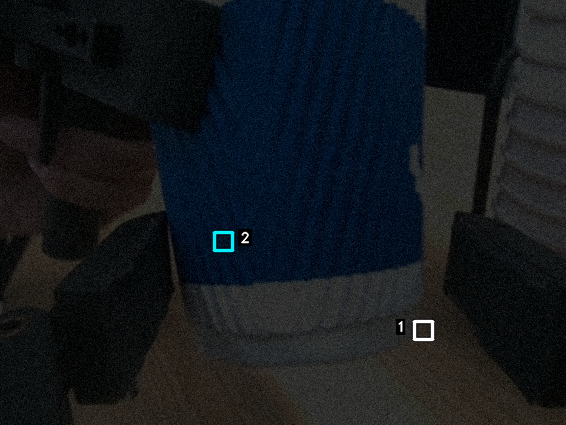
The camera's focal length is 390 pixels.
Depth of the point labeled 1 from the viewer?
20.8 cm
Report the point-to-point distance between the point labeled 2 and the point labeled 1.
16.4 cm
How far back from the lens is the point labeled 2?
8.1 cm
